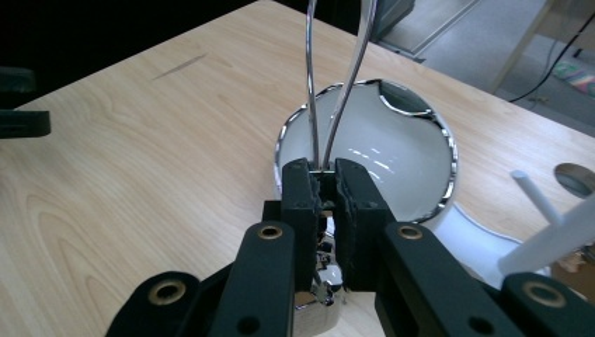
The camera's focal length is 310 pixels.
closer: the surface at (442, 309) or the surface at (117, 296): The surface at (442, 309)
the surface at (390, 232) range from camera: 7.2 cm
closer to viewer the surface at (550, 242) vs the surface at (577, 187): The surface at (550, 242)
